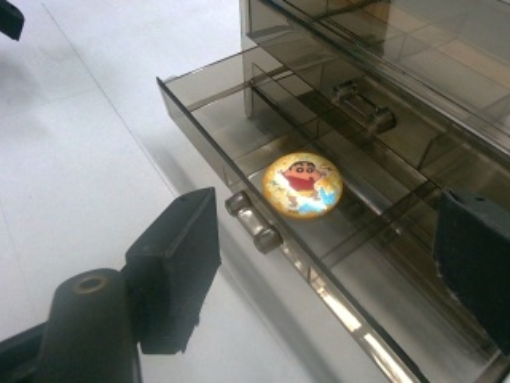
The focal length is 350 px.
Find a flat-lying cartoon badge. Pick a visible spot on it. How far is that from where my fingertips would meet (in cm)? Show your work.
Where the fingertips would meet: pixel (323, 211), depth ≈ 11.2 cm
Flat-lying cartoon badge: pixel (302, 177), depth ≈ 18.9 cm
Ahead = object depth - fingertip depth = 18.9 - 11.2 = 7.7 cm
Right of the fingertips ≈ -0.5 cm
Down from the fingertips ≈ -1.4 cm
Total distance = √(ahead² + right² + down²) = √(7.7² + (-0.5)² + (-1.4)²) = 7.8 cm
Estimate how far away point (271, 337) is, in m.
0.176
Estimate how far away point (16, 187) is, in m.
0.228
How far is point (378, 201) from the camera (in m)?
0.196
